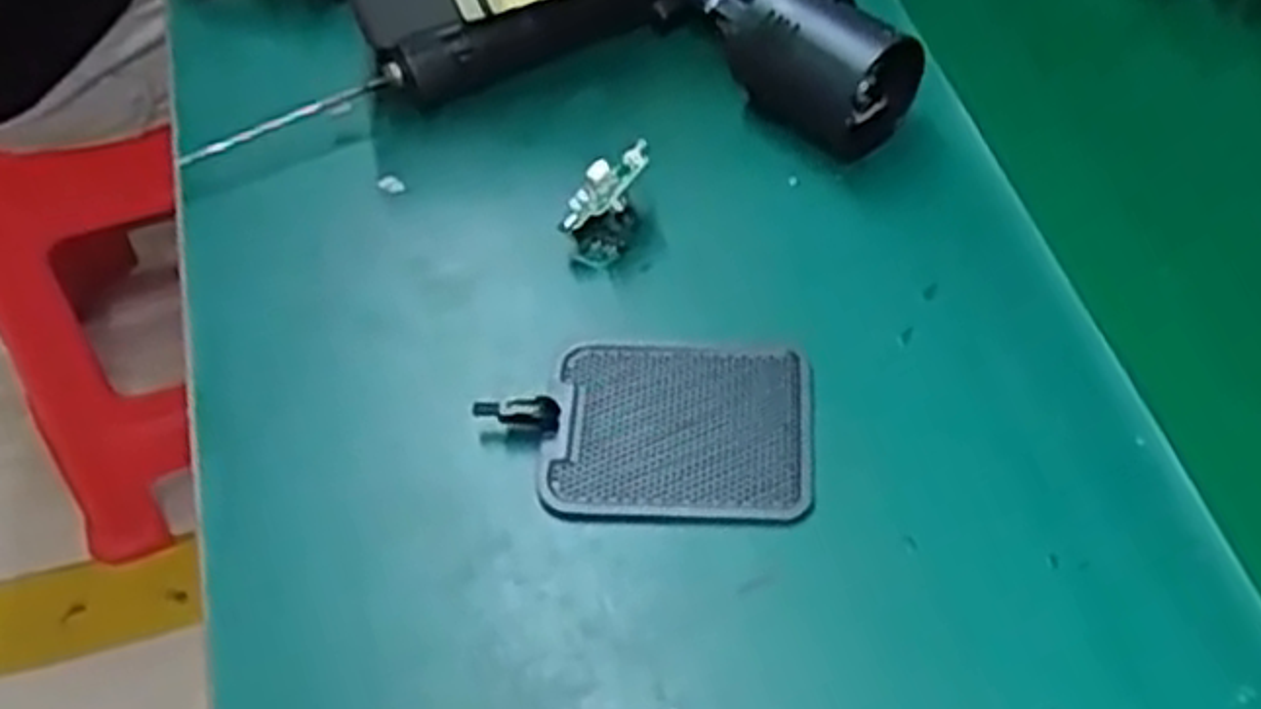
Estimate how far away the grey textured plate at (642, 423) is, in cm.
48.6
